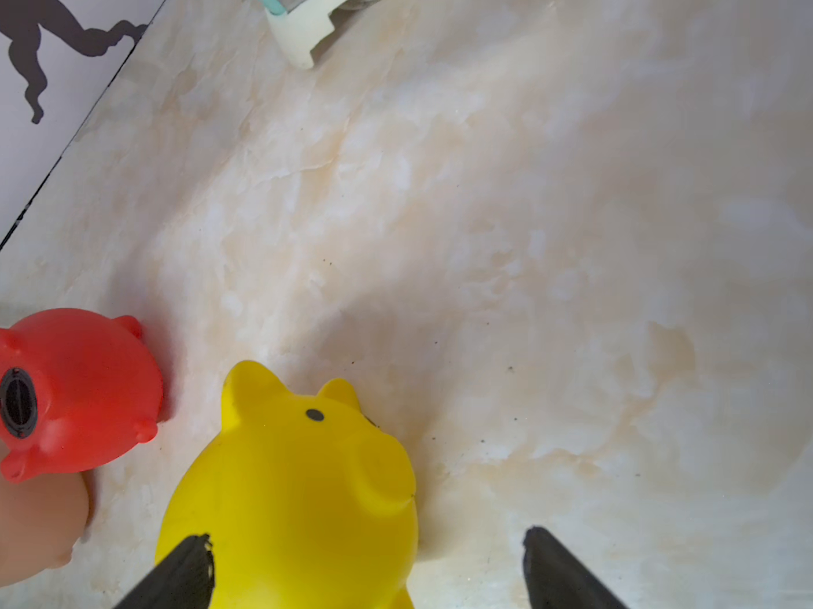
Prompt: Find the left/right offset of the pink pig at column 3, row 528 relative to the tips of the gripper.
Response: left: 28.7 centimeters

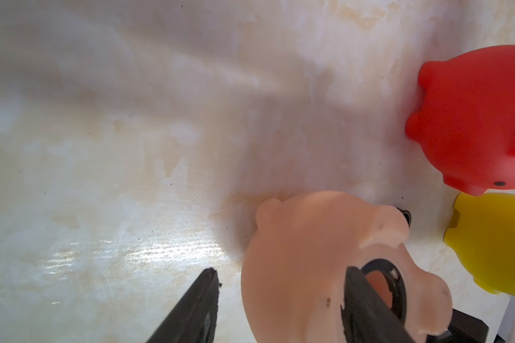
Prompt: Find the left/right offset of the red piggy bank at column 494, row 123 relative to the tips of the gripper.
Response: right: 15.8 centimeters

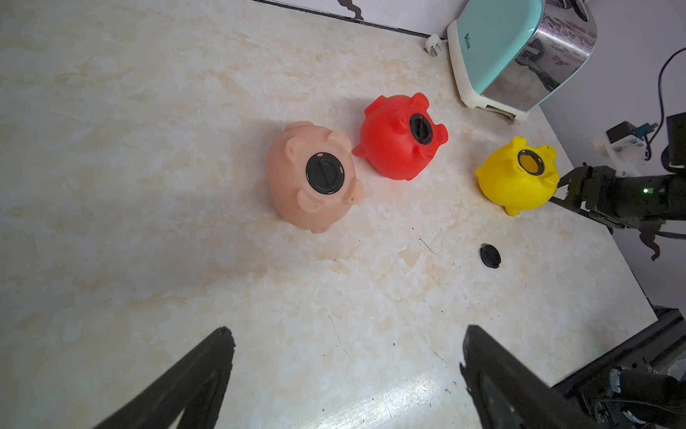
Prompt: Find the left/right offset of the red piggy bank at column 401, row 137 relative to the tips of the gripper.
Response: right: 7.2 centimeters

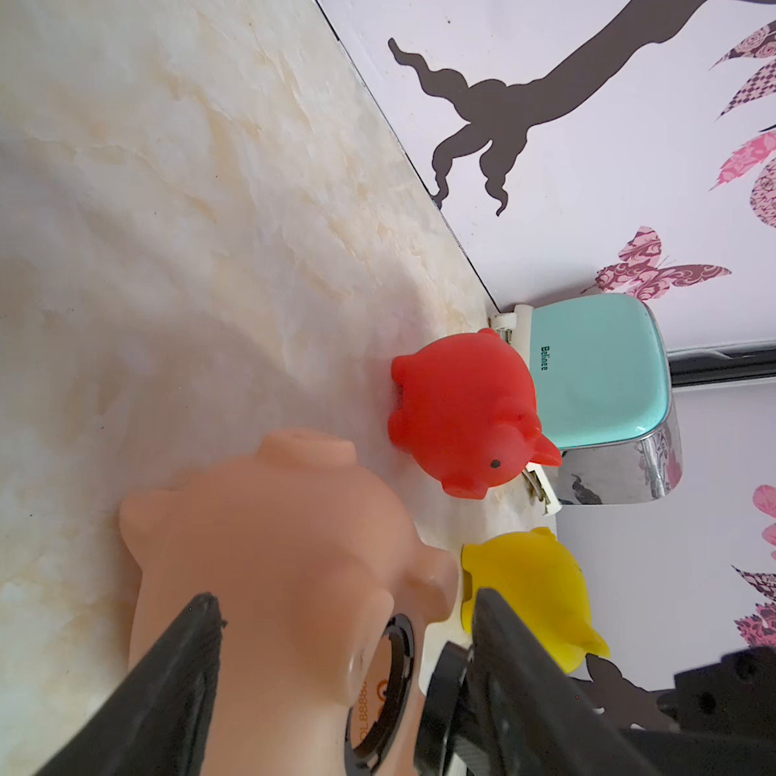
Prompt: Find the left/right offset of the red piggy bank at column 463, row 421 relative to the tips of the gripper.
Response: right: 8.4 centimeters

